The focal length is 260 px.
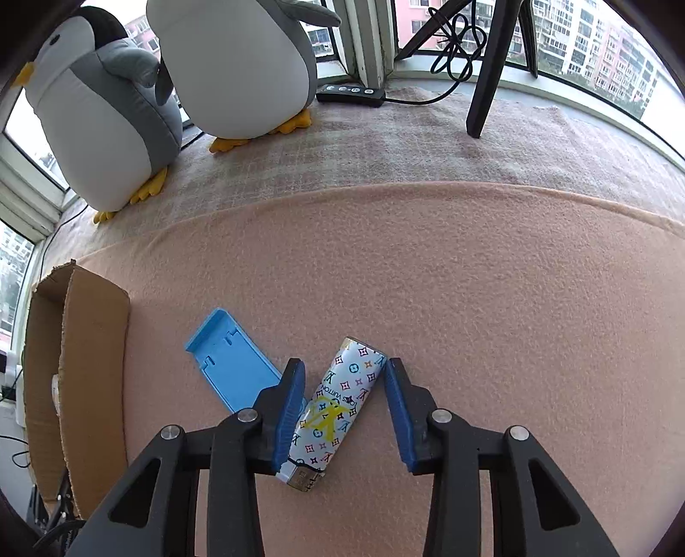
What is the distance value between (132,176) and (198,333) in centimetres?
20.6

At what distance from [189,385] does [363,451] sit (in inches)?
4.30

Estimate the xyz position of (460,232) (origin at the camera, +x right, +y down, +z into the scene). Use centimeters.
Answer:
(6.8, -3.8, 14.1)

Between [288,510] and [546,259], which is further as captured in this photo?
[546,259]

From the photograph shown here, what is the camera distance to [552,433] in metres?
0.096

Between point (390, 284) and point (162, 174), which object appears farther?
point (162, 174)

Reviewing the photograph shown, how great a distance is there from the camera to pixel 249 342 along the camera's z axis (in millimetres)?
135

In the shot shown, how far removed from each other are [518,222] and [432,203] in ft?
0.194

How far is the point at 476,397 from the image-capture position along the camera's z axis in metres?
0.112

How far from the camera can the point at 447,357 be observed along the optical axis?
12.1 cm

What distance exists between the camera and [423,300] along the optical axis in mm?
132

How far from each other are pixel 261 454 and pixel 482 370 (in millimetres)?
107

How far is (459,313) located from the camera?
5.00 inches

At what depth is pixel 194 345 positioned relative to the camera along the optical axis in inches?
5.44

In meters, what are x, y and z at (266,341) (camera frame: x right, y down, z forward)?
(-0.042, 0.024, 0.139)

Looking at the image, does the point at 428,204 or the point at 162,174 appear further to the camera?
the point at 162,174

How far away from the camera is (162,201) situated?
8.02 inches

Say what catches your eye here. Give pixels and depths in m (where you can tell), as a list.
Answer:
- black power strip (351, 92): 0.196 m
- tripod leg (488, 73)
- box (86, 364)
- blue phone stand (231, 364): 0.133 m
